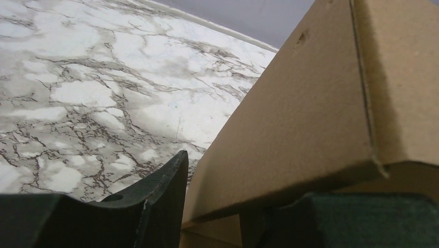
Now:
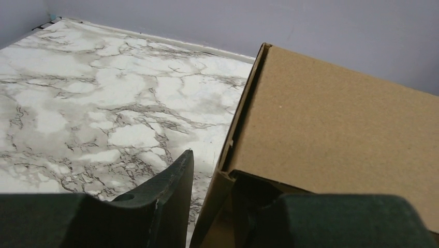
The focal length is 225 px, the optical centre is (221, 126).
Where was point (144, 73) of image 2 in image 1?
[99, 25]
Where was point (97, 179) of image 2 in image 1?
[35, 139]
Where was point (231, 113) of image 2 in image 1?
[198, 79]
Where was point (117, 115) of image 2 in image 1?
[63, 69]
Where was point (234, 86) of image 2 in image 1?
[202, 52]
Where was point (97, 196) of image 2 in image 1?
[35, 158]
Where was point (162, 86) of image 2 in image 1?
[121, 42]
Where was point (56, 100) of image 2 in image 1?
out of view
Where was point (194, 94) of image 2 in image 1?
[158, 55]
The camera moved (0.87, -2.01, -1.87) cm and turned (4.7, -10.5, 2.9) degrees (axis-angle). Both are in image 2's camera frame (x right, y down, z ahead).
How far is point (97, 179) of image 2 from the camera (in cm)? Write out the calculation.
Match in image 1: (35, 139)
Lens distortion: small
With the camera's turn undone = (35, 139) rotated by (-4.7, 10.5, -2.9) degrees = (96, 162)
Parallax in y = 162 - 179 = -17 px
Pixels from centre = 162 - 126 = 36 px
Depth = (focal length × move down - pixels from centre × move ahead) / parallax = (225 × (-2.01) - 36 × (-1.87)) / (-17) = (-452.25 - (-67.32)) / (-17) = -384.93 / (-17) = 22.6 cm
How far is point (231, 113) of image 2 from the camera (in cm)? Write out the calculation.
Match in image 1: (198, 79)
Lens distortion: small
With the camera's turn undone = (198, 79) rotated by (-4.7, 10.5, -2.9) degrees = (238, 98)
Parallax in y = 98 - 113 = -15 px
Pixels from centre = 98 - 126 = -28 px
Depth = (focal length × move down - pixels from centre × move ahead) / parallax = (225 × (-2.01) - (-28) × (-1.87)) / (-15) = (-452.25 - 52.36) / (-15) = -504.61 / (-15) = 33.6 cm
